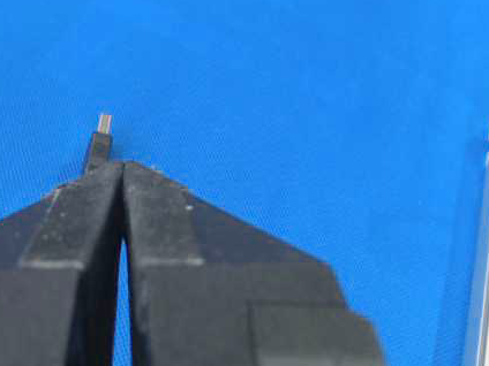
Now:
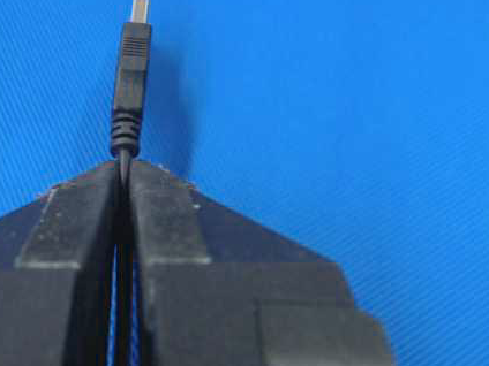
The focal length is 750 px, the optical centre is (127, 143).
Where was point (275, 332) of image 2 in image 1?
on the gripper
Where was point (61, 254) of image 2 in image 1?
on the gripper
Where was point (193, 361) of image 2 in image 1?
on the gripper
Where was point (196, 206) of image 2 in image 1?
on the gripper
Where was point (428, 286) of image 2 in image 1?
out of view
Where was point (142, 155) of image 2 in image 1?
hidden
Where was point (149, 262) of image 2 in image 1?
on the gripper
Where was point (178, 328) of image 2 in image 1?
on the gripper
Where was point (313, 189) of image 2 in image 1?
hidden
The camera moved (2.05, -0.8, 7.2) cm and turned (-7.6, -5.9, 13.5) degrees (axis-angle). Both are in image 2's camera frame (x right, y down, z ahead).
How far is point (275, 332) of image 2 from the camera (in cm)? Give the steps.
In image 1: it moves with the camera, so can't triangulate
Depth ≈ 7.2 cm
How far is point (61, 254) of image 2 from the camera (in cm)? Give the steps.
In image 1: it moves with the camera, so can't triangulate
Depth ≈ 9.5 cm
